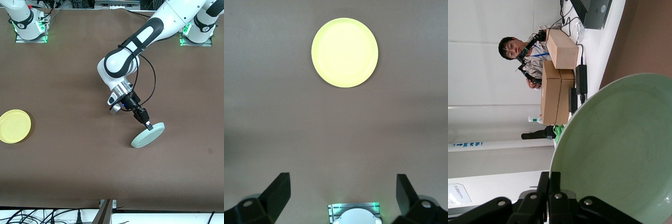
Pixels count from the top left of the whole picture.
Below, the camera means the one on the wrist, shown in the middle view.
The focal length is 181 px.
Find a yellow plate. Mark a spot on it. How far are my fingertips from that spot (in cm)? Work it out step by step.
Where the fingertips would meet: pixel (345, 178), depth ~ 16.4 cm
Yellow plate: pixel (345, 52), depth ~ 51.2 cm
Ahead = object depth - fingertip depth = 51.2 - 16.4 = 34.8 cm
Right of the fingertips ~ -2.4 cm
Down from the fingertips ~ -22.9 cm
Straight-line distance = sqrt(ahead**2 + right**2 + down**2) = sqrt(34.8**2 + (-2.4)**2 + (-22.9)**2) = 41.7 cm
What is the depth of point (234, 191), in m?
0.65
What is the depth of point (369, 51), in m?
0.51
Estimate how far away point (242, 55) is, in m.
0.51
